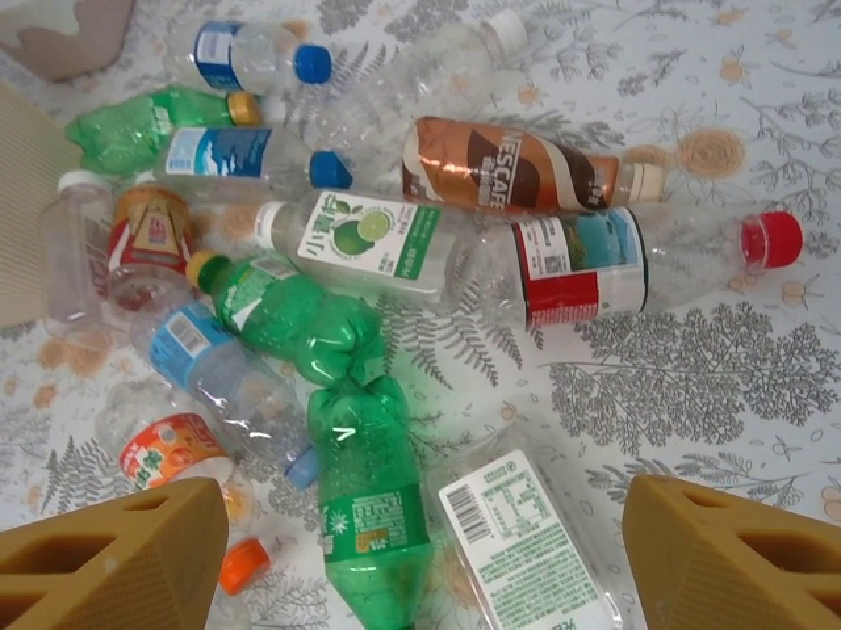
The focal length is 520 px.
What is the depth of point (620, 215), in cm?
28.1
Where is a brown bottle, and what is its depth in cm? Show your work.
Position in the image: (506, 164)
Edge pixels: (402, 155), (663, 193)
Size in the image = sqrt((663 - 402)^2 + (193 - 155)^2) = 264 px
True size: about 16.3 cm
Depth = focal length * true size / size in the image = 520 * 16.3 / 264 = 32.1 cm
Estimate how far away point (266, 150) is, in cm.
37.7
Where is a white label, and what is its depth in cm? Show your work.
Position in the image: (526, 545)
Edge pixels: (480, 583), (568, 535)
Size in the image = sqrt((568 - 480)^2 + (583 - 535)^2) = 100 px
True size: about 5.1 cm
Depth = focal length * true size / size in the image = 520 * 5.1 / 100 = 26.5 cm
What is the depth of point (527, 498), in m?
0.269
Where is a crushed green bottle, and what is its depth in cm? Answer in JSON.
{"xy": [371, 505], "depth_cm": 27.3}
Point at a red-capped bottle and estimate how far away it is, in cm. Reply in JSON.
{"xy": [631, 269], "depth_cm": 27.1}
